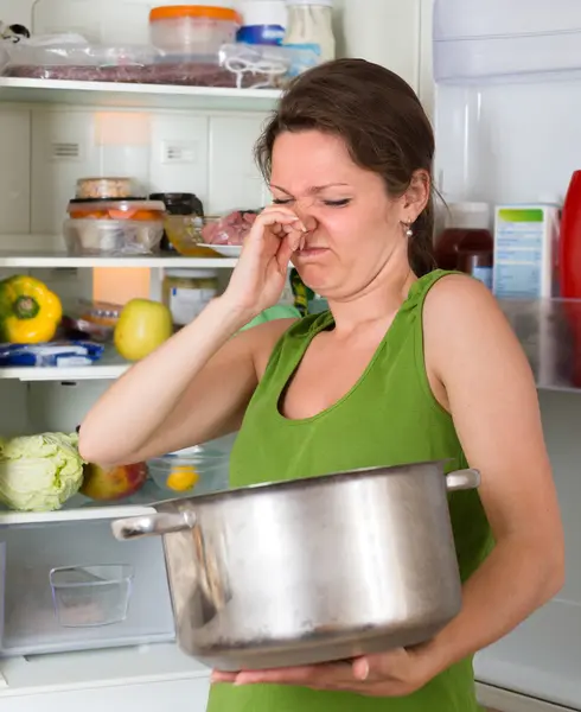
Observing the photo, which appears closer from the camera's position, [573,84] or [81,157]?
[573,84]

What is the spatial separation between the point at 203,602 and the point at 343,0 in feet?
6.21

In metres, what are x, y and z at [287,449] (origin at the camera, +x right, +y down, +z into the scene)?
(0.00, 0.08, 1.07)

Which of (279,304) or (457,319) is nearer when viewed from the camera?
(457,319)

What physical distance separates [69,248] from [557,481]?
1.01 meters

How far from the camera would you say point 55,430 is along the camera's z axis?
2.50m

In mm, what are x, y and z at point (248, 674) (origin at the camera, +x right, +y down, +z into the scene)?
(-30, 225, 869)

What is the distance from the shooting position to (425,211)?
1184mm

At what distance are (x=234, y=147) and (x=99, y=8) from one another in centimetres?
38

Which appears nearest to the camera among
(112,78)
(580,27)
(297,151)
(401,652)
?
(401,652)

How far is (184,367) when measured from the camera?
44.5 inches

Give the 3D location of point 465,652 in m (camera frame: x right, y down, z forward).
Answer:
(0.13, 0.22, 0.92)

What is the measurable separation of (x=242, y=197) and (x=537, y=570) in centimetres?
173

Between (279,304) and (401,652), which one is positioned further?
(279,304)

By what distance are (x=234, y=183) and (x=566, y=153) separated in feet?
2.98

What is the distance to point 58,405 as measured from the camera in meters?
2.50

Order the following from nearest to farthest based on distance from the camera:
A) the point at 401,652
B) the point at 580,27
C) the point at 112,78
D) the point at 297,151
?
1. the point at 401,652
2. the point at 297,151
3. the point at 580,27
4. the point at 112,78

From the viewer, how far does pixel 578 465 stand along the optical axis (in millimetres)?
1929

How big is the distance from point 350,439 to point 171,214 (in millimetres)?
1410

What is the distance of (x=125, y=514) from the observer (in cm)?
220

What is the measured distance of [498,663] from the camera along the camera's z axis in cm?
199

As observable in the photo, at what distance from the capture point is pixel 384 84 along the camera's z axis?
43.2 inches

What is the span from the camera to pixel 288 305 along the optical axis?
2262 mm
